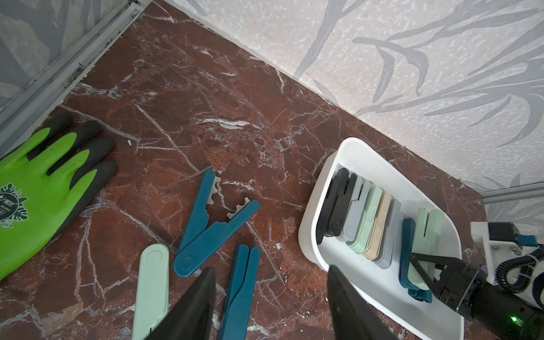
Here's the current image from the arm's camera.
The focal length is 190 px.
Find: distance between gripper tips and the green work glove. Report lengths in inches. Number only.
11.3
